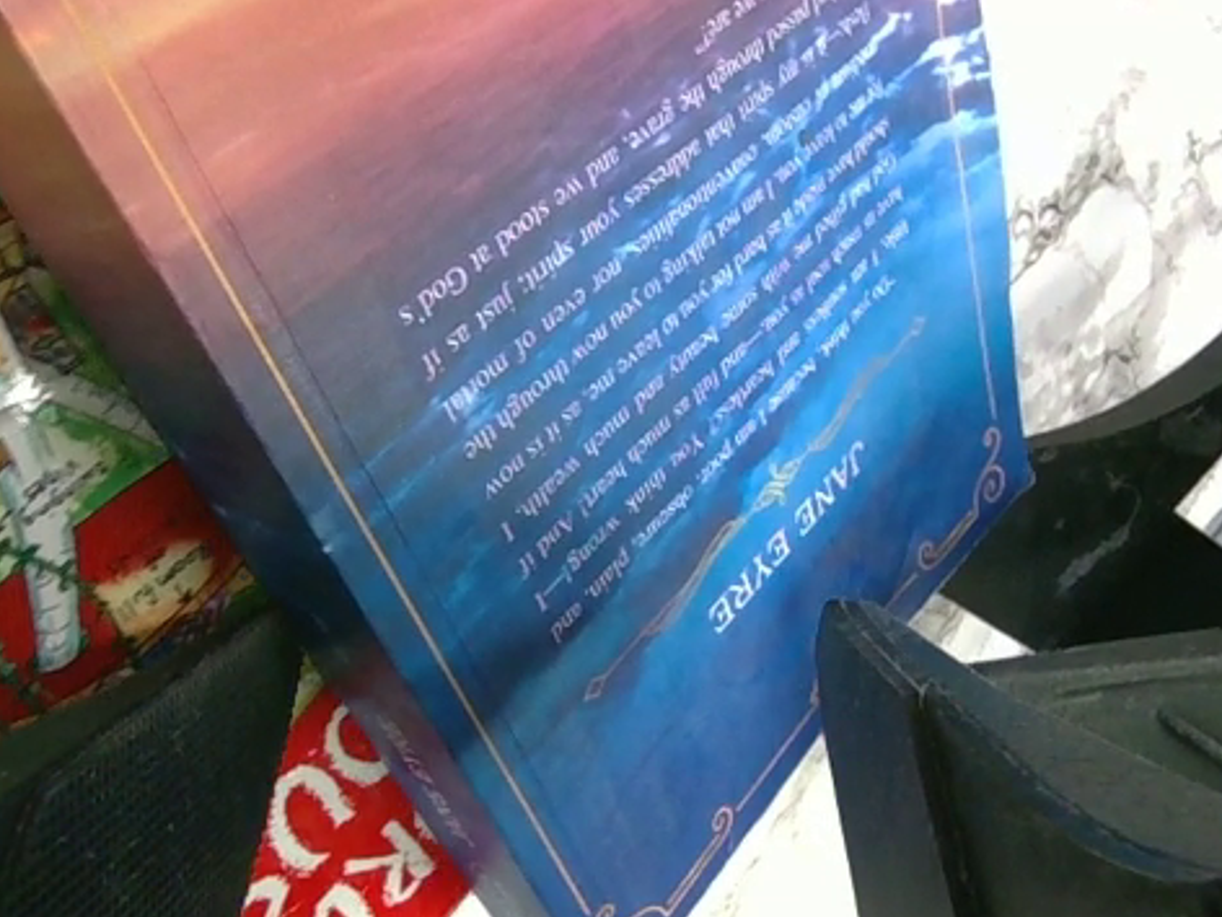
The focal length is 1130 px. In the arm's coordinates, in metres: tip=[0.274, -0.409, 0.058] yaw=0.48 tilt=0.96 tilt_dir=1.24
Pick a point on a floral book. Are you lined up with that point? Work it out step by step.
Floral book: at (480, 141)
Where the gripper would land, going straight down: (548, 624)
Offset right in the image ≈ -0.011 m
Offset up in the image ≈ 0.061 m
Image right, in the arm's axes = (cos(yaw), sin(yaw)) = (cos(0.48), sin(0.48)) = (0.887, 0.462)
Image up, in the arm's axes = (-sin(yaw), cos(yaw)) = (-0.462, 0.887)
Move = offset right * image right + offset up * image up = -0.011 * (0.887, 0.462) + 0.061 * (-0.462, 0.887) = (-0.038, 0.049) m
Target = tip + move = (0.274, -0.409) + (-0.038, 0.049) = (0.236, -0.360) m
Distance to move = sqrt((-0.038)^2 + 0.049^2) = 0.062 m
Lined up (within 0.02 m)? 0.062 >= 0.02, so no
